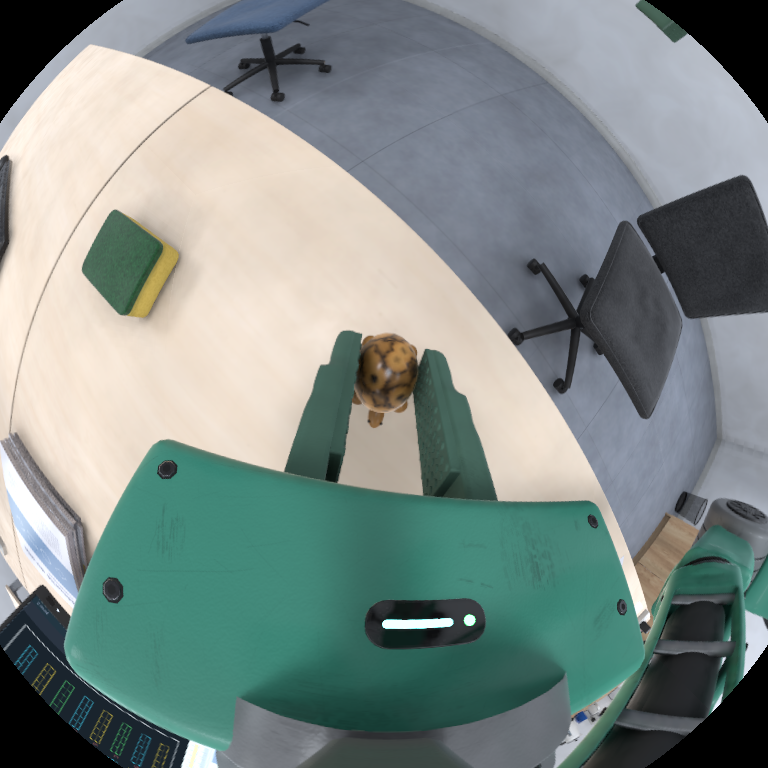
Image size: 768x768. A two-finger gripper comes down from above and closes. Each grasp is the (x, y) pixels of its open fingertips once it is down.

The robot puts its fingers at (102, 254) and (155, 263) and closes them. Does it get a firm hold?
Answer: No

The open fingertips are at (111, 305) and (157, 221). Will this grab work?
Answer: Yes

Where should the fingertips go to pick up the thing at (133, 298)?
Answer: [[133, 323], [161, 226]]

